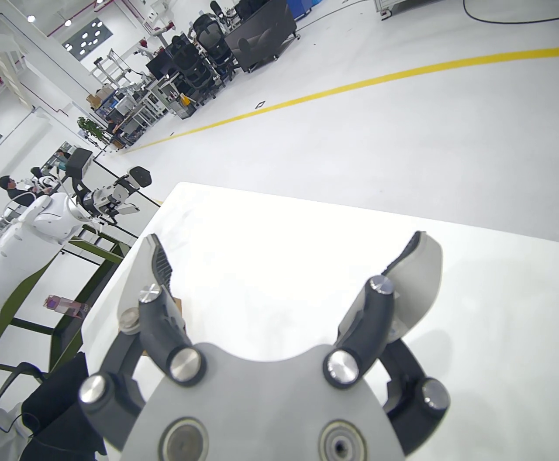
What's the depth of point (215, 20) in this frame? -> 296.1 centimeters
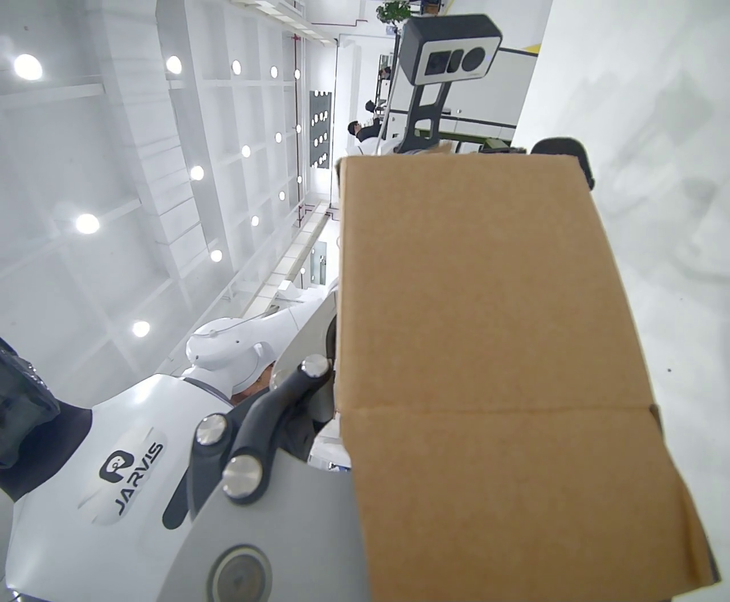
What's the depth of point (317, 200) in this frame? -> 670.0 centimeters
